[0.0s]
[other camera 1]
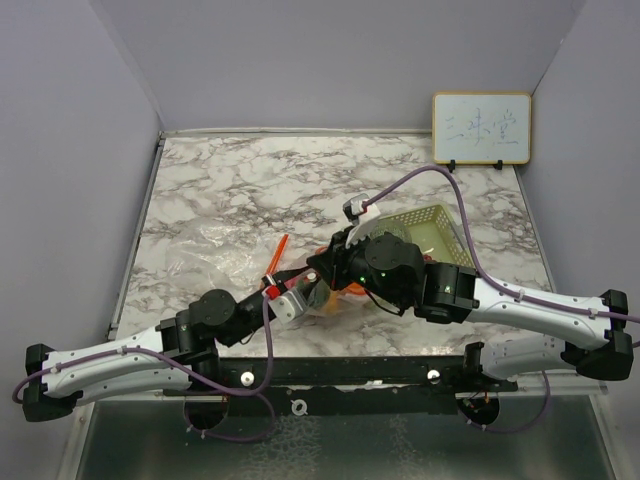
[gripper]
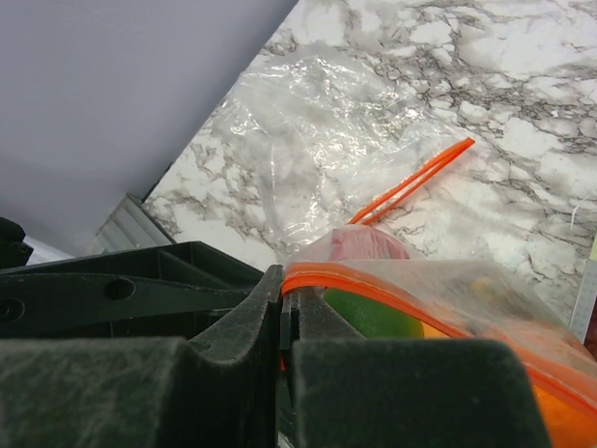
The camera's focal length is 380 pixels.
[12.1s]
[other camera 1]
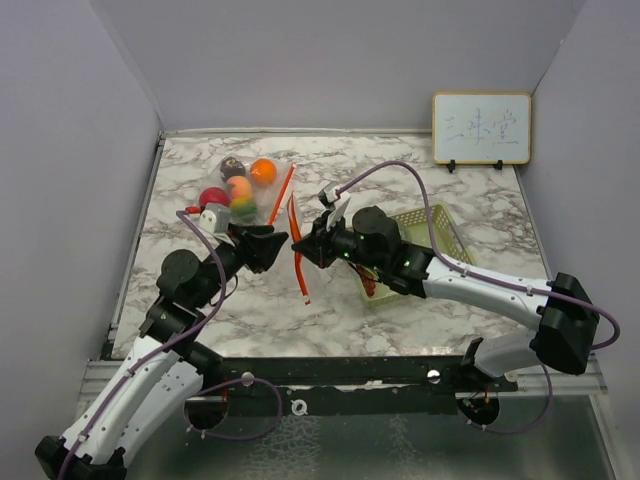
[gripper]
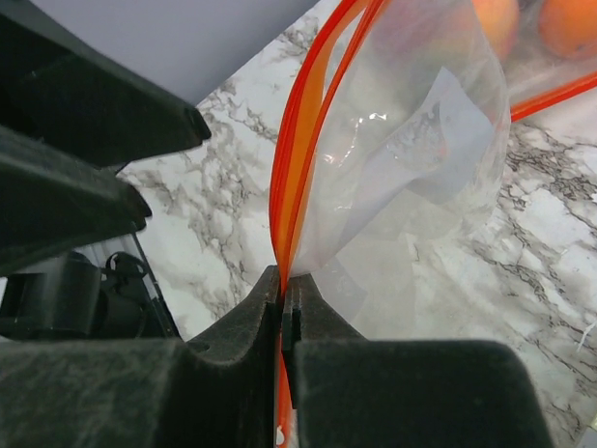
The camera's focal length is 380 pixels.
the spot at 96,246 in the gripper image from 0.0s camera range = 66 cm.
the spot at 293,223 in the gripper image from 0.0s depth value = 50 cm.
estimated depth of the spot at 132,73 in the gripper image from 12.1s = 13 cm.
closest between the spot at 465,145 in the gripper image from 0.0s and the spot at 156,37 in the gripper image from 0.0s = The spot at 465,145 in the gripper image from 0.0s.
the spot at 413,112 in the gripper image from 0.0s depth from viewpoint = 48 cm.
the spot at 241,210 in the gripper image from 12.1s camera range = 46 cm.
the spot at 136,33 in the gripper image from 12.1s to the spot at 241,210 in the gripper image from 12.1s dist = 28 cm.
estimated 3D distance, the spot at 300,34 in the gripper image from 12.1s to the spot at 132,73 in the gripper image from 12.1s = 48 cm.
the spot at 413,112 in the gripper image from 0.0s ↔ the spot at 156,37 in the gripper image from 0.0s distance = 39 cm.
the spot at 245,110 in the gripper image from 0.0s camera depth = 62 cm.
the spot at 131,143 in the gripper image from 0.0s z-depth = 63 cm.
